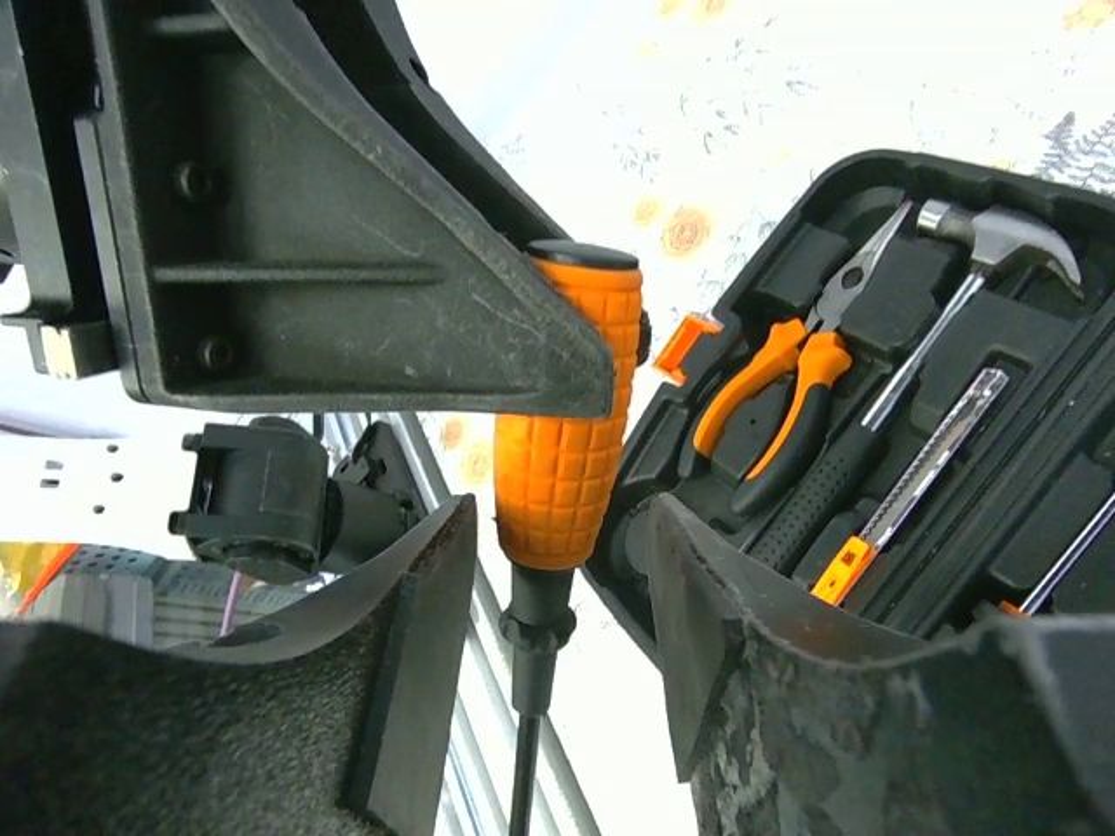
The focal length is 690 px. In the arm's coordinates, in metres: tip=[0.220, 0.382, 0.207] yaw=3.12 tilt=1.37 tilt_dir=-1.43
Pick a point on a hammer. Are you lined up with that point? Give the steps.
Hammer: pixel (1004, 239)
Spot straight below the gripper: (560, 511)
Gap right in the image ~ 0.094 m
Gap up in the image ~ 0.139 m
Image right, in the arm's axes = (cos(yaw), sin(yaw)) = (cos(3.12), sin(3.12)) = (-1.000, 0.022)
Image up, in the arm's axes = (-sin(yaw), cos(yaw)) = (-0.022, -1.000)
Move = gap right * image right + gap up * image up = 0.094 * (-1.000, 0.022) + 0.139 * (-0.022, -1.000) = (-0.097, -0.137) m
Goal = tip + move = (0.220, 0.382) + (-0.097, -0.137) = (0.123, 0.245) m
Length of the move = sqrt((-0.097)**2 + (-0.137)**2) = 0.168 m
Lined up (within 0.02 m)? 0.168 >= 0.02, so no
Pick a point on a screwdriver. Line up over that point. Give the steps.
Screwdriver: pixel (554, 462)
Spot straight below the gripper: (560, 511)
Gap right in the image ~ 0.014 m
Gap up in the image ~ 0.002 m
Image right, in the arm's axes = (cos(yaw), sin(yaw)) = (cos(3.12), sin(3.12)) = (-1.000, 0.022)
Image up, in the arm's axes = (-sin(yaw), cos(yaw)) = (-0.022, -1.000)
Move = gap right * image right + gap up * image up = 0.014 * (-1.000, 0.022) + 0.002 * (-0.022, -1.000) = (-0.014, -0.002) m
Goal = tip + move = (0.220, 0.382) + (-0.014, -0.002) = (0.206, 0.380) m
Length of the move = sqrt((-0.014)**2 + (-0.002)**2) = 0.014 m
Lined up before moving (within 0.02 m)? 0.014 < 0.02, so yes
